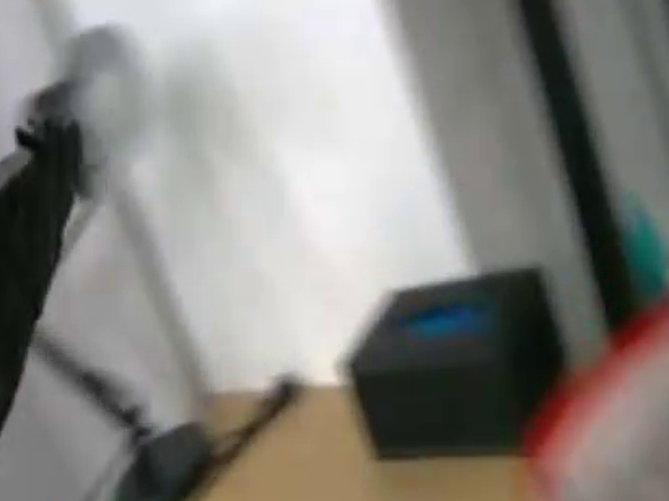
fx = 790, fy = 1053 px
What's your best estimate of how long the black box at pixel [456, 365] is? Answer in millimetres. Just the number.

220

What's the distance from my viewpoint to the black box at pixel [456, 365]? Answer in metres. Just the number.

0.767

